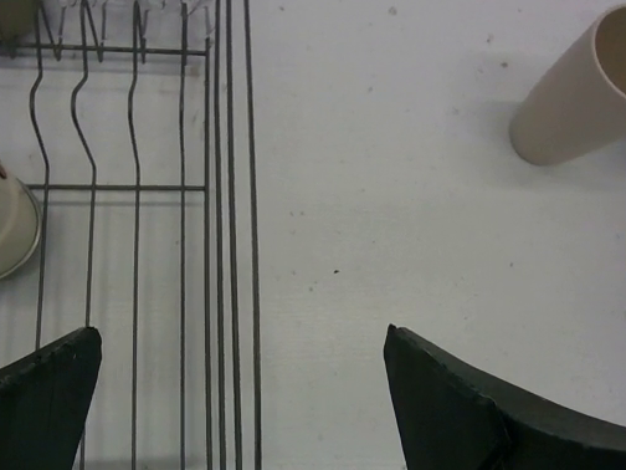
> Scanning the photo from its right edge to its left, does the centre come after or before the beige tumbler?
after
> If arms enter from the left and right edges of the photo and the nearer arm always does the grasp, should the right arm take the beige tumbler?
yes
